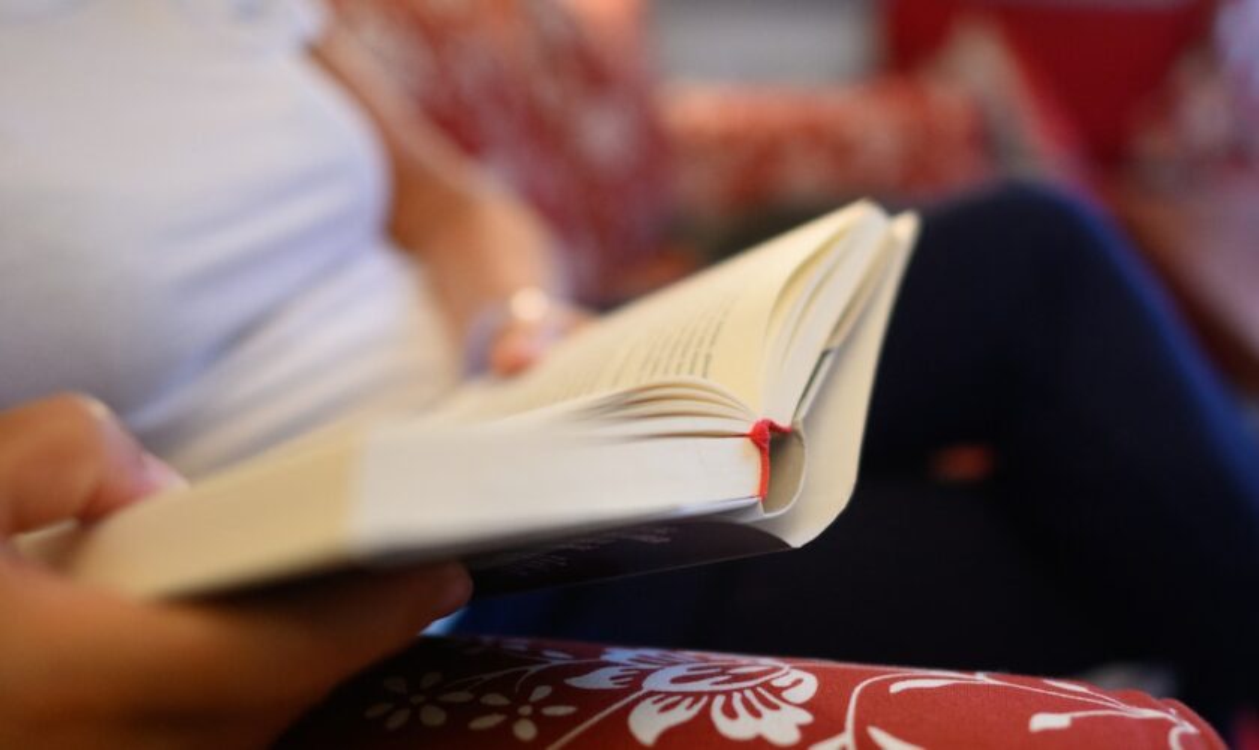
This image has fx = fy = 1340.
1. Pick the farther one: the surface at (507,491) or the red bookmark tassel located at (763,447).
The more distant is the red bookmark tassel located at (763,447).
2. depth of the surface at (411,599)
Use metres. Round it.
I'd estimate 0.31 metres.
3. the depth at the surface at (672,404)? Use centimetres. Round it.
33 centimetres from the camera.
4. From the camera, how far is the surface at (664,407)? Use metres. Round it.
It's roughly 0.33 metres from the lens.
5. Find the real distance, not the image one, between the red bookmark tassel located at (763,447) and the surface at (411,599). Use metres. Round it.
Straight line: 0.10 metres.
